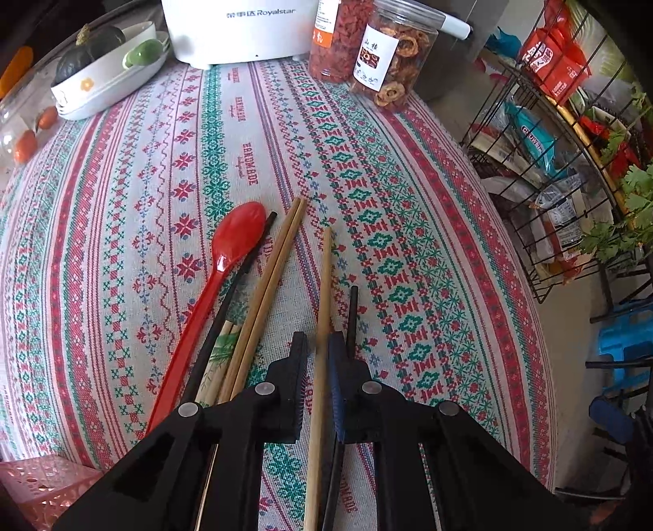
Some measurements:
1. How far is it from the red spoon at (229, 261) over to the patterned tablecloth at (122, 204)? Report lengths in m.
0.107 m.
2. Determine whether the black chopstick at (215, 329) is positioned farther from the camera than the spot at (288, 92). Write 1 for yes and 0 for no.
0
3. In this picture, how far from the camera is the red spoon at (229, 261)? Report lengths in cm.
13.0 cm.
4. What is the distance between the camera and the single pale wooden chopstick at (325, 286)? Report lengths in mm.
138 mm.
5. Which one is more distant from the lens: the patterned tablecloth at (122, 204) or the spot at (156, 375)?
The patterned tablecloth at (122, 204).
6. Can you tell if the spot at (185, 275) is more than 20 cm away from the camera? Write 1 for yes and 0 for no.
0
